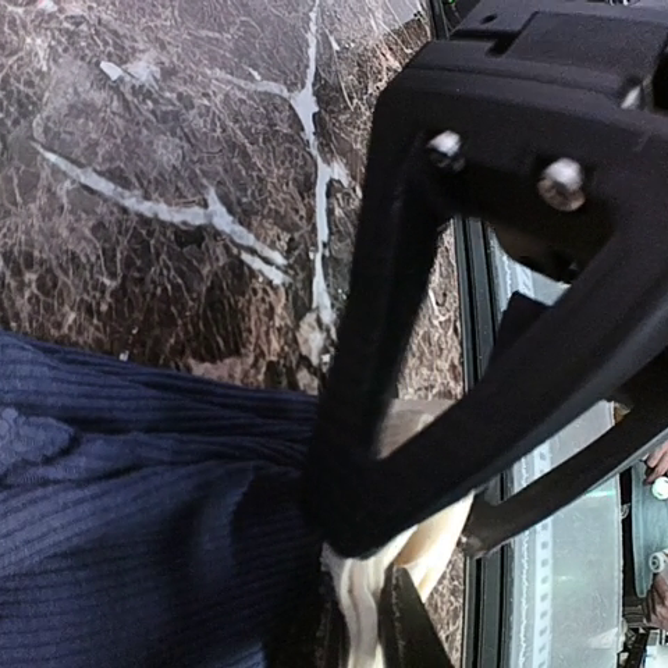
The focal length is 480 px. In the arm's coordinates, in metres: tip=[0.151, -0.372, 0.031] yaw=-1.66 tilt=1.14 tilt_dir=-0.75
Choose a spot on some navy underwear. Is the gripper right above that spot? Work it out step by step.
Navy underwear: at (96, 530)
Spot straight below the gripper: (293, 581)
Error right in the picture ≈ -0.053 m
Error up in the picture ≈ 0.011 m
Picture right, in the arm's axes = (cos(yaw), sin(yaw)) = (cos(-1.66), sin(-1.66)) = (-0.089, -0.996)
Picture up, in the arm's axes = (-sin(yaw), cos(yaw)) = (0.996, -0.089)
Move = error right * picture right + error up * picture up = -0.053 * (-0.089, -0.996) + 0.011 * (0.996, -0.089) = (0.016, 0.052) m
New position = tip + move = (0.151, -0.372) + (0.016, 0.052) = (0.167, -0.320) m
Distance to move = sqrt(0.016^2 + 0.052^2) = 0.054 m
Lined up (within 0.02 m)? 0.054 >= 0.02, so no
